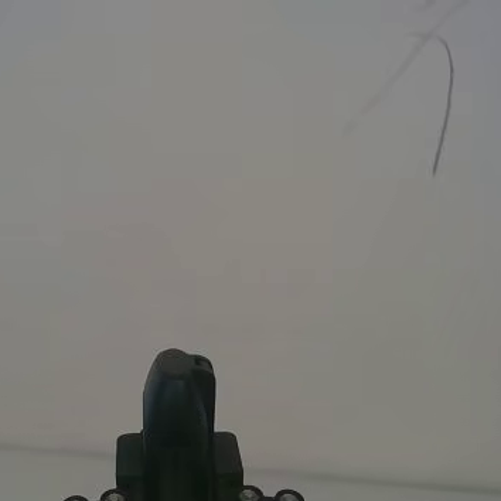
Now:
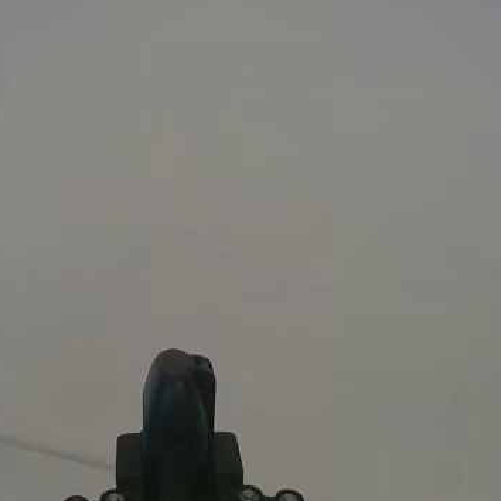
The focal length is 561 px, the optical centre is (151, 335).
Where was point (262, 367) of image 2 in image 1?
[161, 334]
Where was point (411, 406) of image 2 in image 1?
[293, 355]
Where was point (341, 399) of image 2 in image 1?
[234, 356]
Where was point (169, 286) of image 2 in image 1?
[68, 266]
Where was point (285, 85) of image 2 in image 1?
[154, 70]
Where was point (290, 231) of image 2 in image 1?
[173, 203]
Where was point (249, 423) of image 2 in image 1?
hidden
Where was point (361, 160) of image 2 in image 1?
[226, 134]
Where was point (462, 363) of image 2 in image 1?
[331, 309]
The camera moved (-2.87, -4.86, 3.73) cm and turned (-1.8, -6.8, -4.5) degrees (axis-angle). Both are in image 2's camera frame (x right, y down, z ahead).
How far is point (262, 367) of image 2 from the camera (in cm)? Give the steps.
Same point in image 1: (161, 334)
Lens distortion: small
Without the rotation = (161, 334) rotated by (1.8, 6.8, 4.5) degrees = (229, 320)
Disparity in y = 320 − 367 = -47 px
Pixels from centre = 320 − 335 = -15 px
Depth = (focal length × move down − pixels from centre × move ahead) ÷ disparity = (561 × (-4.86) − (-15) × 3.73) ÷ (-47) = (-2726.46 − (-55.95)) ÷ (-47) = -2670.51 ÷ (-47) = 56.8 cm
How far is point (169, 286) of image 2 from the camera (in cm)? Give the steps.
Same point in image 1: (68, 266)
Lens distortion: small
Without the rotation = (68, 266) rotated by (1.8, 6.8, 4.5) degrees = (141, 245)
Disparity in y = 245 − 286 = -41 px
Pixels from centre = 245 − 335 = -90 px
Depth = (focal length × move down − pixels from centre × move ahead) ÷ disparity = (561 × (-4.86) − (-90) × 3.73) ÷ (-41) = (-2726.46 − (-335.7)) ÷ (-41) = -2390.76 ÷ (-41) = 58.3 cm
